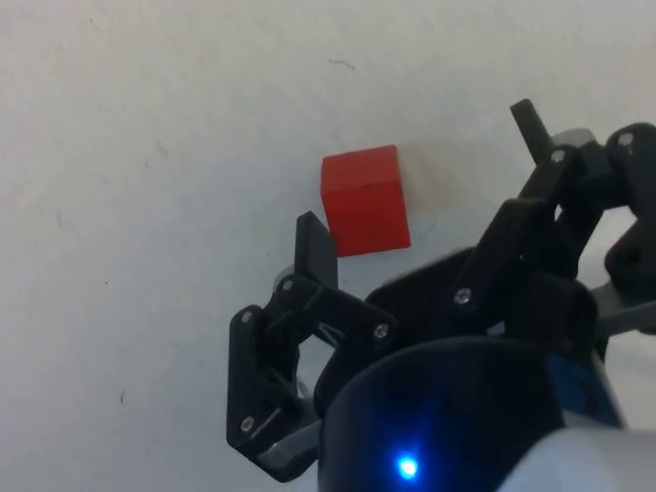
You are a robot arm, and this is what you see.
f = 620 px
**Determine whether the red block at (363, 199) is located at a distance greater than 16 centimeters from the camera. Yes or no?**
yes

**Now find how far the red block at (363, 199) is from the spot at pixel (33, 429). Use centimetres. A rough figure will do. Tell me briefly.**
40 centimeters or so.

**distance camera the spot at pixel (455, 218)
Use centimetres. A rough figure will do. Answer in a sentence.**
The spot at pixel (455, 218) sits about 44 centimeters away.

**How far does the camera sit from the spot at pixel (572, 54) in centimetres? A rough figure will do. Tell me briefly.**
Depth: 37 centimeters.

